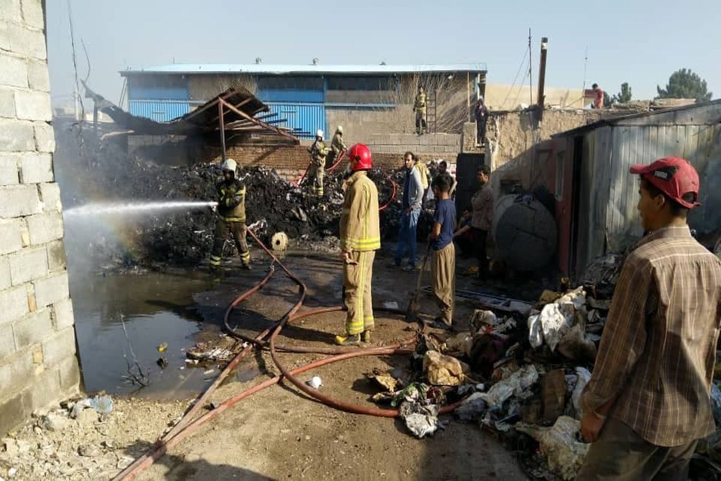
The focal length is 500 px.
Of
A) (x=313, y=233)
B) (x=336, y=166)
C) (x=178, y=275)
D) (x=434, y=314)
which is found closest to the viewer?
(x=434, y=314)

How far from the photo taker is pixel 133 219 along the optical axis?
1091 cm

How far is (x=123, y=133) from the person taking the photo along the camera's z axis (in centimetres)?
1586

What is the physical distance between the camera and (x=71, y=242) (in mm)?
9586

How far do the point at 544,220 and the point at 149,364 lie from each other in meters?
6.37

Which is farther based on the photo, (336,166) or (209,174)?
(336,166)

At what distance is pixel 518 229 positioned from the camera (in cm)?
834

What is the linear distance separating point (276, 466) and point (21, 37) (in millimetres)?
3845

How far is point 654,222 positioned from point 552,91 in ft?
123

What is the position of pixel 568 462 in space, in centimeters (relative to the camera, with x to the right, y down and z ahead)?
(136, 145, 327)

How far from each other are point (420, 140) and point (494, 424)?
14278mm

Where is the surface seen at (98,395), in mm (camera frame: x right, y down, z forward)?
(-2398, 1415, 4566)

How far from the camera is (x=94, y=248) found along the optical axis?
9.82 meters

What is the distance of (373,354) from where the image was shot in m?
5.40

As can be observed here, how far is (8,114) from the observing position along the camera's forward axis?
385cm

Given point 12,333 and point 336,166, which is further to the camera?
point 336,166

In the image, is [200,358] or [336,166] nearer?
[200,358]

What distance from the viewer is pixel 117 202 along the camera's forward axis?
1127 centimetres

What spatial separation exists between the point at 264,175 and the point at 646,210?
1310 cm

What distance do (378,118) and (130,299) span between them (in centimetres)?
2350

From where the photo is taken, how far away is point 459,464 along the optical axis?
357 cm

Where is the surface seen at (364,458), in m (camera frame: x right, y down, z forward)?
(0.03, 1.59, 3.64)

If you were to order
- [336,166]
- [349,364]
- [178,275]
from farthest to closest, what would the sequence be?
[336,166] > [178,275] > [349,364]
